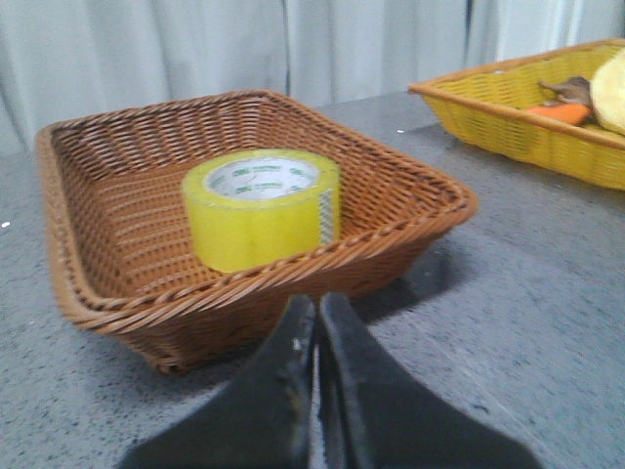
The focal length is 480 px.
**Question:** How far off is the surface at (320,47) from whoever took this picture?
[A] 45.8 centimetres [B] 67.8 centimetres [C] 30.9 centimetres [D] 20.9 centimetres
**Answer:** [B] 67.8 centimetres

**Question:** Judging from the image, how far is the surface at (328,362) from the surface at (199,66)?
[A] 60.3 centimetres [B] 34.1 centimetres
**Answer:** [A] 60.3 centimetres

**Question:** In terms of depth, which comes first from the camera: the surface at (5,32) or the surface at (328,362)?
[A] the surface at (5,32) [B] the surface at (328,362)
**Answer:** [B] the surface at (328,362)

**Question:** Hey, which is nearer the camera, the surface at (199,66) or the surface at (261,205)?
[A] the surface at (199,66) [B] the surface at (261,205)
**Answer:** [B] the surface at (261,205)

**Question:** Please report the distance between the lens and the surface at (564,340).
[A] 43.9 centimetres [B] 27.7 centimetres
**Answer:** [B] 27.7 centimetres

**Question:** How far does the camera sit from the surface at (362,244)?
[A] 63.0 centimetres [B] 25.0 centimetres [C] 39.7 centimetres [D] 100.0 centimetres
**Answer:** [B] 25.0 centimetres

**Question:** Checking: how far is the surface at (261,205) from the surface at (564,340)?
[A] 34.0 centimetres [B] 19.2 centimetres
**Answer:** [B] 19.2 centimetres

**Question:** Tell me how far it is between the surface at (5,32) and the surface at (320,47).
[A] 177.6 centimetres [B] 81.8 centimetres [C] 37.7 centimetres [D] 17.4 centimetres
**Answer:** [C] 37.7 centimetres

